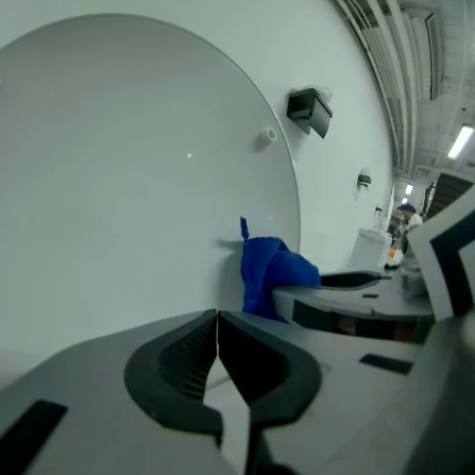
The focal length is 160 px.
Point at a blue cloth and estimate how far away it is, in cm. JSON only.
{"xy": [271, 272], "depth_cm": 13.8}
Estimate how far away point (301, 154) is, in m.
0.596
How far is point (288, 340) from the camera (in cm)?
6.1
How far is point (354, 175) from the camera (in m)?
0.995
